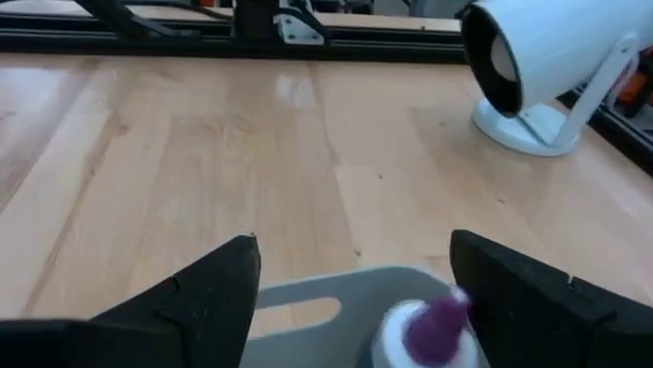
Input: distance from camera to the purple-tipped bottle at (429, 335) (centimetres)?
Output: Approximately 9.8 cm.
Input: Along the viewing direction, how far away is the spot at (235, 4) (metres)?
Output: 0.430 m or so.
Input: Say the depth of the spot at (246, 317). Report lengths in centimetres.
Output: About 9.2 cm.
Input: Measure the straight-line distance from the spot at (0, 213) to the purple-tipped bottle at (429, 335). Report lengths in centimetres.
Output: I get 28.8 cm.
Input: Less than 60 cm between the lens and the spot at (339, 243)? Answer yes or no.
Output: yes
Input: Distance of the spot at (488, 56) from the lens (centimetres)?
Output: Maybe 35.9 cm.
